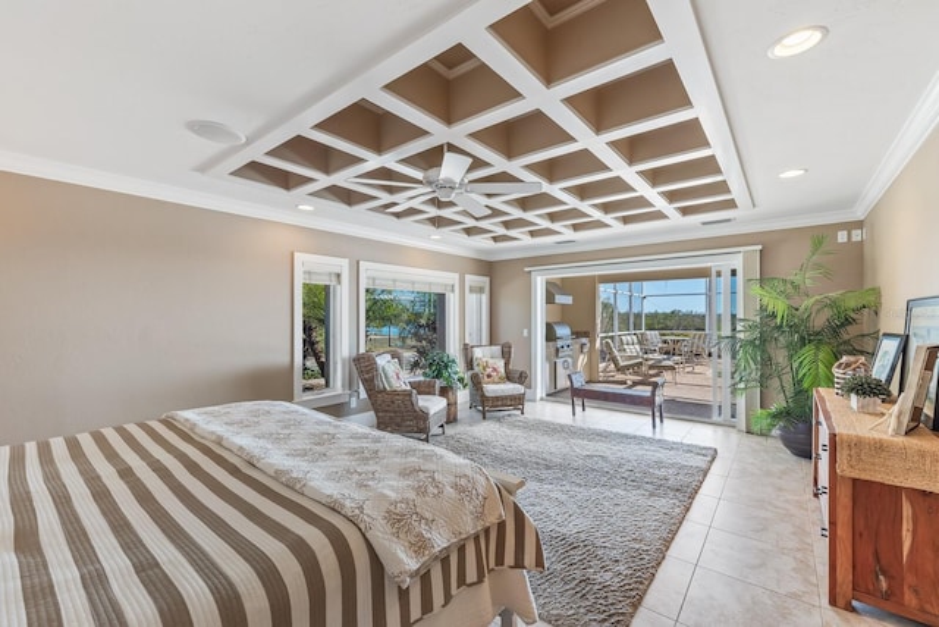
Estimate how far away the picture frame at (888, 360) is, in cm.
265.2
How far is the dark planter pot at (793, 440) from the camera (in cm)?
378.7
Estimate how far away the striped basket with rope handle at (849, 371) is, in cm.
279.1
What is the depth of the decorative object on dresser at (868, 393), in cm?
225.6
